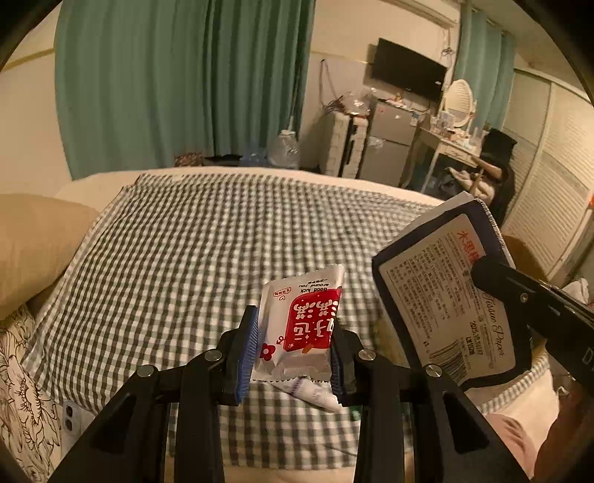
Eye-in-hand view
Out of pixel (201, 266) and pixel (364, 366), the one further from the camera is pixel (201, 266).
The distance from pixel (364, 366) to pixel (245, 122) is 224.2 cm.
Between pixel (310, 425) and pixel (245, 122), the greater distance from the camera belongs to pixel (245, 122).
From the look of it, pixel (330, 180) is 59.3 cm from the camera.
Pixel (143, 140) sits 99.5 cm from the camera.
The range from the camera to pixel (348, 311) is 33.4 cm.
